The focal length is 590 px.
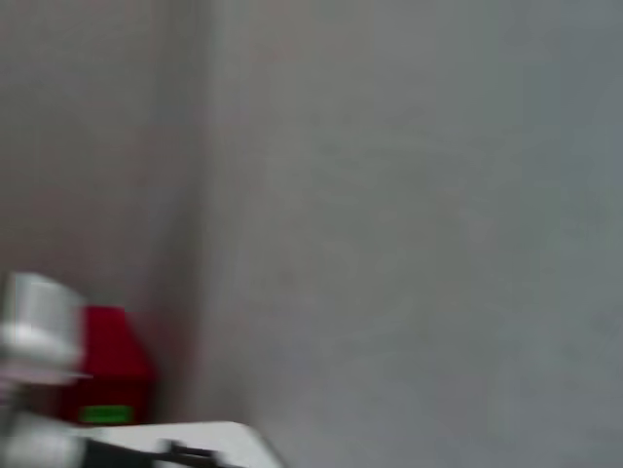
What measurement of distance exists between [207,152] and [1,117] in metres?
0.513

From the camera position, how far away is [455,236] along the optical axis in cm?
61.3

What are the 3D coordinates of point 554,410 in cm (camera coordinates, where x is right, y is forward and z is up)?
(20.4, 51.3, -15.1)

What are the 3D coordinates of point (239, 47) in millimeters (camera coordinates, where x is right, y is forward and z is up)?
(-137, 1041, 330)

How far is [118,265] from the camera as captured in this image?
152.9cm

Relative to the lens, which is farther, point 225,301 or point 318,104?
point 225,301

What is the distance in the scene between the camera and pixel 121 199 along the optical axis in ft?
4.854

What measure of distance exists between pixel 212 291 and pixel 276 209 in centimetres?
26.7

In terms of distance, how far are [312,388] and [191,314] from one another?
1.488ft

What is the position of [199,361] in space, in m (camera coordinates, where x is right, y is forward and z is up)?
(-0.225, 1.121, -0.239)

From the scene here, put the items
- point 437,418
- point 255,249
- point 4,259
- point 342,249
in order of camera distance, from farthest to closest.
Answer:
1. point 4,259
2. point 255,249
3. point 342,249
4. point 437,418

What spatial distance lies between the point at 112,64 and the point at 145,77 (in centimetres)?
7.9

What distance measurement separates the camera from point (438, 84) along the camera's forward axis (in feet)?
2.112

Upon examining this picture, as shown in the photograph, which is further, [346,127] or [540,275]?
[346,127]

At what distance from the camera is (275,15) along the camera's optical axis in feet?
3.081

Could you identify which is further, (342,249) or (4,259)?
(4,259)

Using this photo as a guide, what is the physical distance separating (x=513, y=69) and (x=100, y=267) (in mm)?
1224

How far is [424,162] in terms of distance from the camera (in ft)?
2.142

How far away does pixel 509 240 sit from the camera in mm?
561

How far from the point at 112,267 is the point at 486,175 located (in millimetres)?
1177

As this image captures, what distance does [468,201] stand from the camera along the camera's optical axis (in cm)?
60.2

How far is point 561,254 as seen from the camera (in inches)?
20.55

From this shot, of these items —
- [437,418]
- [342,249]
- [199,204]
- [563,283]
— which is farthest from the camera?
[199,204]
